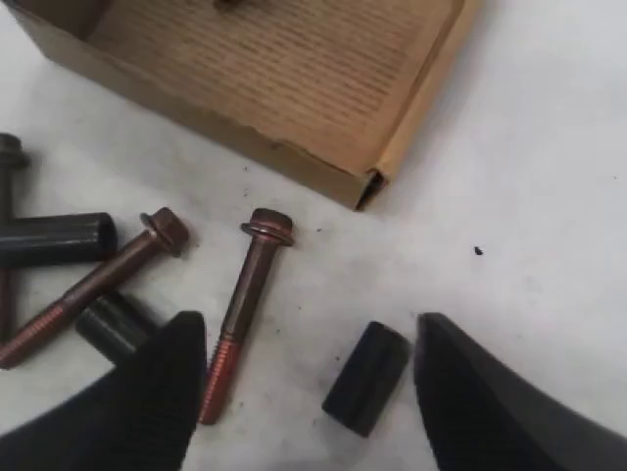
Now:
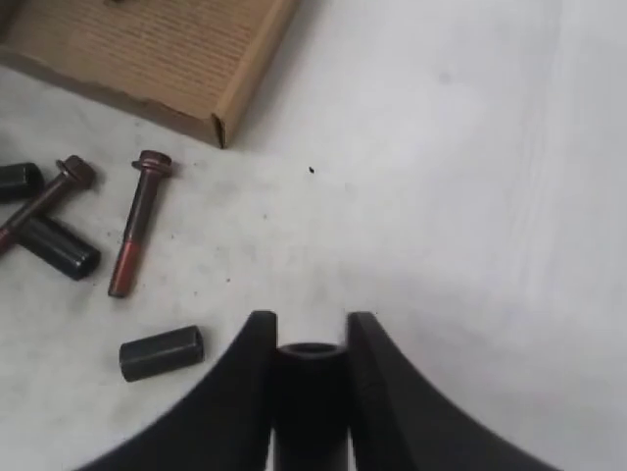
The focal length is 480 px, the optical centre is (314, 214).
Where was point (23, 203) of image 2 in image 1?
[87, 270]
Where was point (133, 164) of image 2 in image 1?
[243, 226]
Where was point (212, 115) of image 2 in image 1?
[373, 171]
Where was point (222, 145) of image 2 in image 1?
[359, 207]
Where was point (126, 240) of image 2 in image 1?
[225, 337]
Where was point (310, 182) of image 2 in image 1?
[477, 265]
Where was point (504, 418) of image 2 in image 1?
out of view
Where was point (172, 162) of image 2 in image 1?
[293, 227]
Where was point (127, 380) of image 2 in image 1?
out of view
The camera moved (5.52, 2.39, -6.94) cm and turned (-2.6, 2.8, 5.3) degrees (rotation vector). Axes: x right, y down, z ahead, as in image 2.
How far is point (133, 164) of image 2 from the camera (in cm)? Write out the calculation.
In image 1: (243, 226)
Lens distortion: small
Without the rotation = (243, 226) rotated by (2.6, -2.8, -5.3) degrees = (219, 212)
Disparity in x = 219 - 133 = 86 px
Pixels from centre = 219 - 314 = -95 px
Depth = (focal length · move right - pixels from centre · move ahead) / disparity = (480 · 5.52 - (-95) · (-6.94)) / 86 = (2649.6 - 659.3) / 86 = 1990.3 / 86 = 23.1 cm
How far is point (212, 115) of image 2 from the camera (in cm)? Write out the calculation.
In image 1: (373, 171)
Lens distortion: small
Without the rotation = (373, 171) rotated by (2.6, -2.8, -5.3) degrees = (344, 145)
Disparity in x = 344 - 212 = 132 px
Pixels from centre = 344 - 314 = 30 px
Depth = (focal length · move right - pixels from centre · move ahead) / disparity = (480 · 5.52 - 30 · (-6.94)) / 132 = (2649.6 - (-208.2)) / 132 = 2857.8 / 132 = 21.7 cm
